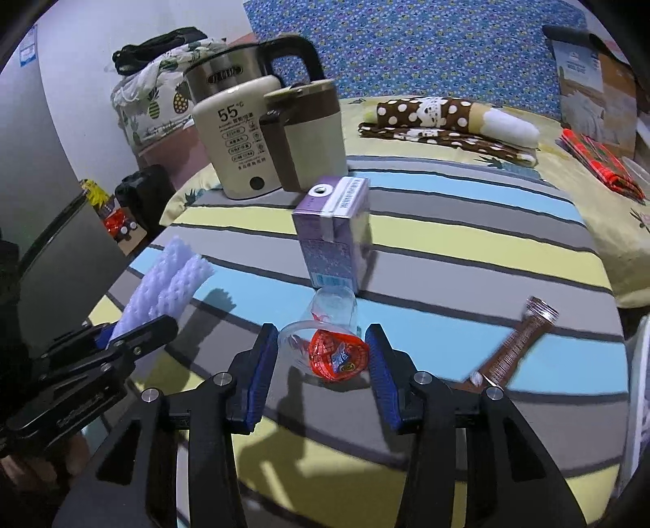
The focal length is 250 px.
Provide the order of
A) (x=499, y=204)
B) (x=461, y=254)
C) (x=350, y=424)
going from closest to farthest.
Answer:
1. (x=350, y=424)
2. (x=461, y=254)
3. (x=499, y=204)

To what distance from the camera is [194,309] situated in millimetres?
206

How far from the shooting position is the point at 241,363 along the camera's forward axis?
8.8 centimetres

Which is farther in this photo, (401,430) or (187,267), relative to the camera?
(187,267)

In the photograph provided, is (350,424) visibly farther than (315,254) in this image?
No

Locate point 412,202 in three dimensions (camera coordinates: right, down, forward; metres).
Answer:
(0.102, -0.073, 0.249)

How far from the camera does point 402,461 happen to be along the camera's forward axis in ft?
0.314

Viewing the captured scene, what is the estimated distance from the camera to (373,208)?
255mm

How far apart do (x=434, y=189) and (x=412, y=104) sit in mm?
454

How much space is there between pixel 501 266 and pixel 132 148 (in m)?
1.436

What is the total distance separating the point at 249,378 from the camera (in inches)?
3.13

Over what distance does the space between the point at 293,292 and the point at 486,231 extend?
186 mm

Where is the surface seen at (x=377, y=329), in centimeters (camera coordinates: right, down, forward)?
(2.7, 2.8, 11.1)

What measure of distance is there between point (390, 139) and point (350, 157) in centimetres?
31.1

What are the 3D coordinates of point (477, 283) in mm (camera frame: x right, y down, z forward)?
(120, 10, 161)

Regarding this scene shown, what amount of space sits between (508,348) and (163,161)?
1.295 metres

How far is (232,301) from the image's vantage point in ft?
0.669

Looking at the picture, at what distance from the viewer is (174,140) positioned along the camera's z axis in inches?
34.02

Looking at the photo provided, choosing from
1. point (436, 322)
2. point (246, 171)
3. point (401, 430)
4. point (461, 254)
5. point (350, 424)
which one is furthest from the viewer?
point (246, 171)

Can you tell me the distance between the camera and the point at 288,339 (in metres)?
0.114

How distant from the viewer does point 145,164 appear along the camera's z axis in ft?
3.140

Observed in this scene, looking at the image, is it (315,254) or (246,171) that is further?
(246,171)

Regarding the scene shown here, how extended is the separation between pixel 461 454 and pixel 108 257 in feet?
2.826
